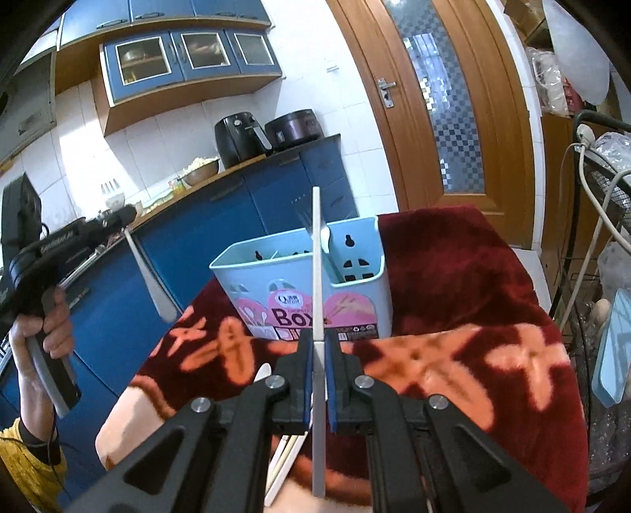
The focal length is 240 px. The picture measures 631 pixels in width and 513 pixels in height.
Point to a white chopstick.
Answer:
(316, 256)

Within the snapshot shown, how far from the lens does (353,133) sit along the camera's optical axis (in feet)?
4.147

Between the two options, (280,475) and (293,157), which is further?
(293,157)

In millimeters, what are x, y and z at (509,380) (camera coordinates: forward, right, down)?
(139, 162, 89)

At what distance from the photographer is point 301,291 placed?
0.230 metres

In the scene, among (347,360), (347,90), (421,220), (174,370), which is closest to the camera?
(347,360)

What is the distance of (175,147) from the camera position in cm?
102.0

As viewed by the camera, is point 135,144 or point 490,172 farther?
point 490,172

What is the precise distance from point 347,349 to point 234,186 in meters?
0.787

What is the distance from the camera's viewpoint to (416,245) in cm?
35.7

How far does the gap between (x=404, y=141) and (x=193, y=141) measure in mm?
1186

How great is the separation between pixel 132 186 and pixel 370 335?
1.251 meters

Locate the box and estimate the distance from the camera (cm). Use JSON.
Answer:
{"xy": [299, 292], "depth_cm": 23.2}

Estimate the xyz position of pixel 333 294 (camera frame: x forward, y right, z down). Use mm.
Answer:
(223, 16, 19)

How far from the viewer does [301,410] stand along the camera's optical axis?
69 mm

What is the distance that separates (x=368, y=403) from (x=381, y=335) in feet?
0.589

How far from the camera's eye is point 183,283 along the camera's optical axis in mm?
705

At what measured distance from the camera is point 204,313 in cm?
41.4

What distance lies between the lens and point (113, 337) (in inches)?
20.05
